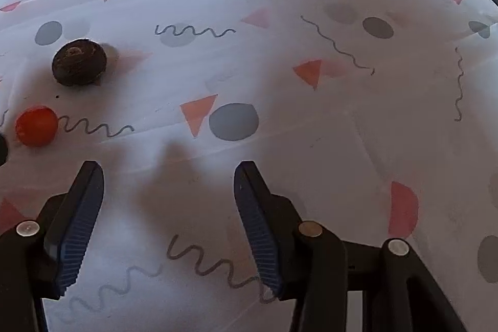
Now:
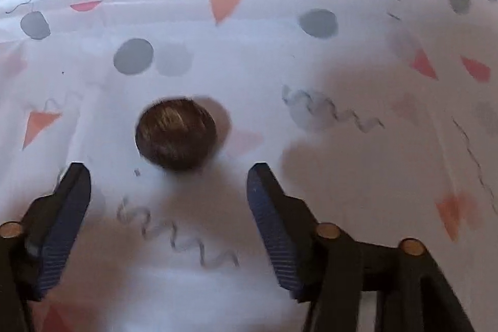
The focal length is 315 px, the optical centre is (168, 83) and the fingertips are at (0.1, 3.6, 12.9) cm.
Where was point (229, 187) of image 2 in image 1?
[121, 90]
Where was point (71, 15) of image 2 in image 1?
[1, 17]
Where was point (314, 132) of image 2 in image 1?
[179, 46]
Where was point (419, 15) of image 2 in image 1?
out of view
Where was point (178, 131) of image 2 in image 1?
[78, 55]
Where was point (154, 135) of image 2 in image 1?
[63, 63]
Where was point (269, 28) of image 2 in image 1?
out of view
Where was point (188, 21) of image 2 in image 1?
[85, 3]
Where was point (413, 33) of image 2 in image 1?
out of view
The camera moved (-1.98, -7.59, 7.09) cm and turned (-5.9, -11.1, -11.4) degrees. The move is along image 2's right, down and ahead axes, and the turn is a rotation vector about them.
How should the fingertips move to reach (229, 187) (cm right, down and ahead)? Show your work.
Match in image 1: (121, 90)
Lens distortion: small
Without the rotation = (121, 90) rotated by (5.9, 11.1, 11.4) degrees = (185, 54)
Shift in y = 54 - 187 = -133 px
Pixels from centre = 54 - 83 = -29 px
Depth = (focal length * move down - pixels from centre * move ahead) / shift = (315 * (-7.59) - (-29) * 7.09) / (-133) = (-2390.85 - (-205.61)) / (-133) = -2185.24 / (-133) = 16.4 cm
Right of the camera ~ 3.4 cm
Down from the camera ~ 5.7 cm
From the fingertips = (right, down, depth) - fingertips = (3.4, 5.7, 16.4) - (0.1, 3.6, 12.9) = (3.3, 2.1, 3.5) cm
Between the fingers? no
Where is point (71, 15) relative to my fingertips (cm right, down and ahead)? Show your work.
Match in image 1: (1, 17)
Lens distortion: too large to triangulate
Depth by eye ~ 24.2 cm
Right of the camera ~ -7.8 cm
Down from the camera ~ -5.5 cm
From the fingertips = (right, down, depth) - fingertips = (-7.8, -5.5, 24.2) - (0.1, 3.6, 12.9) = (-7.9, -9.1, 11.3) cm
Between the fingers? no
